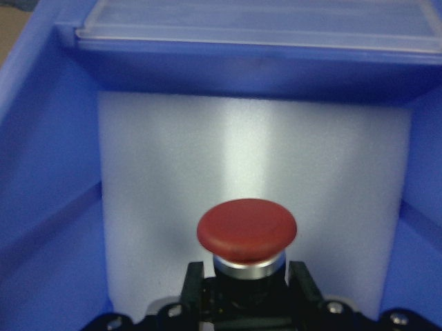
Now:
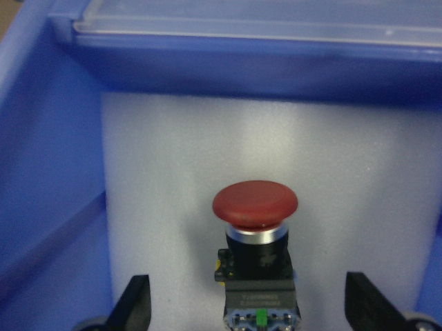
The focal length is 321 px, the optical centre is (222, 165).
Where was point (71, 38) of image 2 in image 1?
[74, 43]
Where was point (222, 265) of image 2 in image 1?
moved
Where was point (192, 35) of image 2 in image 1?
[176, 40]
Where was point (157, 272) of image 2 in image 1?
[149, 256]
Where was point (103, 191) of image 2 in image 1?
[100, 181]
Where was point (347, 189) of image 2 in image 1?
[318, 177]
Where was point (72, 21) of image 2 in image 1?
[74, 28]
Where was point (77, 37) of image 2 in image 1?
[79, 42]
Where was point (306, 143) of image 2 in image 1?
[281, 136]
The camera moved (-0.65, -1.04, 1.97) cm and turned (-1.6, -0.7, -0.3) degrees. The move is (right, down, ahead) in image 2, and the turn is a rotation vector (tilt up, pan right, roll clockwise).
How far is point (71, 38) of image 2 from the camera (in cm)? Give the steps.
Same point in image 1: (74, 43)
Lens distortion: small
Without the rotation = (74, 43) rotated by (1.6, 0.7, 0.3) degrees = (78, 33)
Parallax in x = 78 - 71 = 7 px, too small to triangulate
Estimated depth ≈ 11.9 cm
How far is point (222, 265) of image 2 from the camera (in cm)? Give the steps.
Same point in image 1: it moved, so can't triangulate
Estimated depth ≈ 15.6 cm
